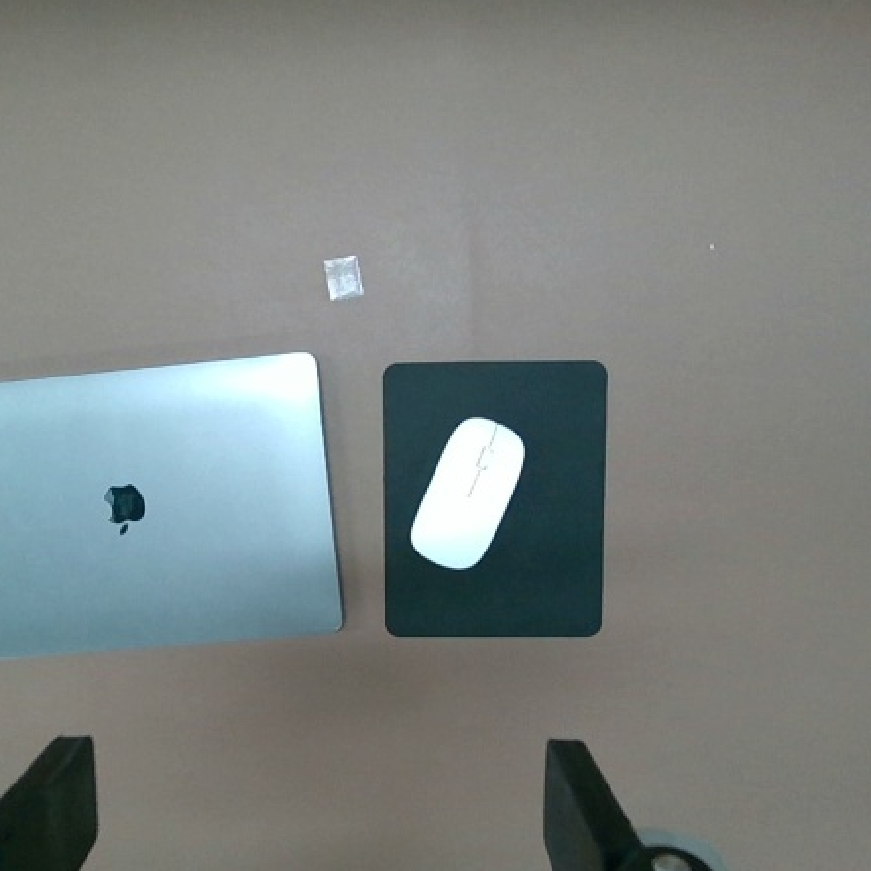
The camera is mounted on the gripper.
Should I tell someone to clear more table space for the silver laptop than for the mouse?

Yes.

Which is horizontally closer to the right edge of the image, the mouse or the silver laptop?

The mouse.

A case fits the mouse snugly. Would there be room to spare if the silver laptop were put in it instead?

No.

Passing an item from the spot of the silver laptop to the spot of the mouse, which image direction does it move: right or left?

Right.

